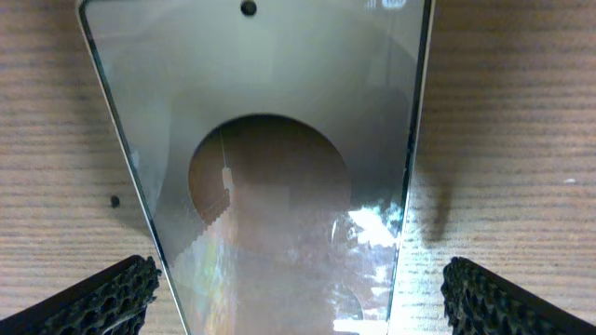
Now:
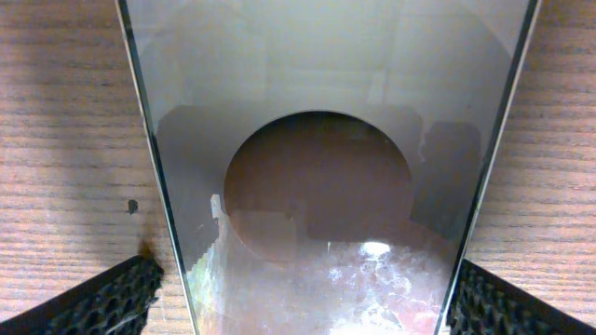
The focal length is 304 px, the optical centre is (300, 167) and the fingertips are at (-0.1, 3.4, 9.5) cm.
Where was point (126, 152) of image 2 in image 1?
[105, 155]
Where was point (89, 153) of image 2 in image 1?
[74, 156]
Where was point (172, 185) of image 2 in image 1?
[148, 184]
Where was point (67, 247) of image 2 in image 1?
[63, 238]
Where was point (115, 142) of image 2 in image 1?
[94, 147]
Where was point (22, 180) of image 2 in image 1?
[19, 182]
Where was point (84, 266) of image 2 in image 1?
[79, 255]
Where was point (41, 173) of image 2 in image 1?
[35, 175]
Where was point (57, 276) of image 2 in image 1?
[56, 265]
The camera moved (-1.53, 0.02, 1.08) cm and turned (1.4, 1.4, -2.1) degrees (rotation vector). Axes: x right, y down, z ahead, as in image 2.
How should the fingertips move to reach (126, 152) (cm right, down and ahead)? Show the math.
Match in image 1: (105, 155)
Lens distortion: small
Corrected for the turn = (105, 155) rotated by (-1.4, -1.4, 2.1) degrees = (95, 155)
Disparity in x = 95 − 126 = -31 px
Pixels from centre = 95 − 300 = -205 px
Depth = (focal length × move right − pixels from centre × move ahead) / disparity = (304 × (-1.53) − (-205) × 1.08) / (-31) = (-465.12 − (-221.4)) / (-31) = -243.72 / (-31) = 7.9 cm
Right of the camera = (x − centre x) × depth / focal length = (126 − 300) × 7.9 / 304 = -4.5 cm
Down from the camera = (y − centre y) × depth / focal length = (152 − 167) × 7.9 / 304 = -0.4 cm
Offset = (right, down, depth) − fingertips = (-4.5, -0.4, 7.9) − (-0.1, 3.4, 9.5) = (-4.4, -3.8, -1.6) cm
Is that point where the fingertips would close? no
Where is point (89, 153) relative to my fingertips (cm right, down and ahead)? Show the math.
Match in image 1: (74, 156)
Lens distortion: small
Corrected for the turn = (74, 156) rotated by (-1.4, -1.4, 2.1) degrees = (63, 155)
Disparity in x = 63 − 89 = -26 px
Pixels from centre = 63 − 300 = -237 px
Depth = (focal length × move right − pixels from centre × move ahead) / disparity = (304 × (-1.53) − (-237) × 1.08) / (-26) = (-465.12 − (-255.96)) / (-26) = -209.16 / (-26) = 8.0 cm
Right of the camera = (x − centre x) × depth / focal length = (89 − 300) × 8.0 / 304 = -5.6 cm
Down from the camera = (y − centre y) × depth / focal length = (153 − 167) × 8.0 / 304 = -0.4 cm
Offset = (right, down, depth) − fingertips = (-5.6, -0.4, 8.0) − (-0.1, 3.4, 9.5) = (-5.5, -3.8, -1.5) cm
Is that point where the fingertips would close? no
